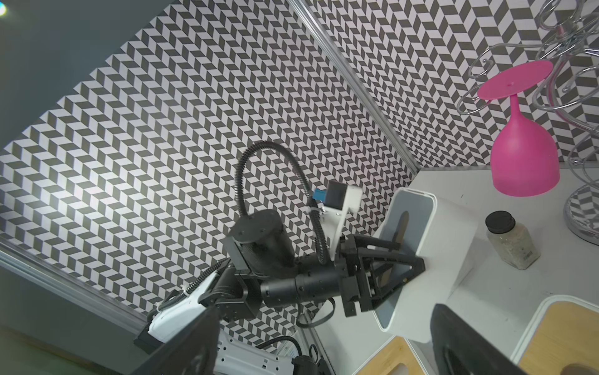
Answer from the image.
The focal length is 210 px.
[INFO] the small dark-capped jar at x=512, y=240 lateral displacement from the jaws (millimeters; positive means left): -347
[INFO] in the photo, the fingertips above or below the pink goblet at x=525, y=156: below
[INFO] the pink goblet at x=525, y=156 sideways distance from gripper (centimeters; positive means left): -30.6
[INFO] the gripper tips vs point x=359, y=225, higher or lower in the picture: lower
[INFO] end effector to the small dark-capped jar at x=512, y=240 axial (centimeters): 23.7
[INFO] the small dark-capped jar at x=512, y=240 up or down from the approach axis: down
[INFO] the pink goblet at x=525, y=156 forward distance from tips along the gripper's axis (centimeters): 23.7
